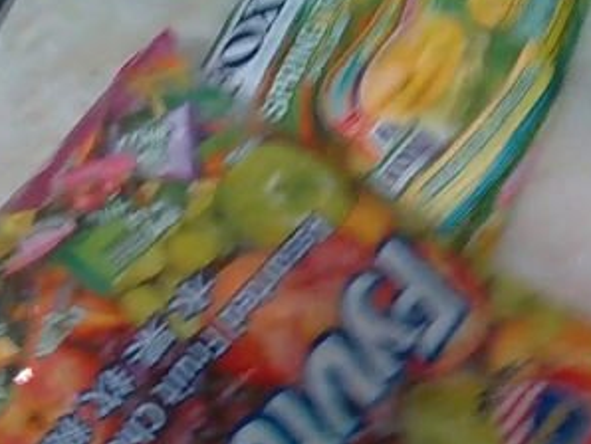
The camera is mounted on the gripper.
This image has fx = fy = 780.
1. How far from point (260, 191) is point (350, 341) (centimetres)? Digits only.
5.9
2. Tell me whether point (260, 191) is closer to the camera than point (106, 115).
yep
3. what depth is point (350, 341) at
Measure in centimetres. Digits only.
22.7
4. Tell me which of point (322, 427) and point (377, 181) sits nearer to the lens.
point (322, 427)
5. distance from camera to point (560, 50) (centimetres)? Digits only.
29.5
6. Depth to point (465, 181), please. Measure in centimetres. Digits only.
27.4
7. Estimate how far point (106, 115) lies from point (560, 50) in the physical scene. Measure in centimetres. Digits only.
17.2
